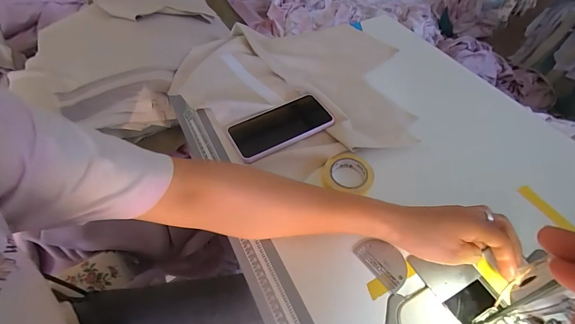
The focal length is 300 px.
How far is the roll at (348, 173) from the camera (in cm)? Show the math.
Opposite edges: (321, 173), (374, 173)
True size ≈ 7.3 cm
Size in pixels = 374 - 321 = 53 px
Depth = focal length × true size / size in pixels = 300 × 7.3 / 53 = 41.3 cm
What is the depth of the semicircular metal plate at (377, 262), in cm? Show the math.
Opposite edges: (361, 240), (402, 286)
True size ≈ 7.3 cm
Size in pixels = √((402 - 361)² + (286 - 240)²) = 62 px
Depth = focal length × true size / size in pixels = 300 × 7.3 / 62 = 35.3 cm
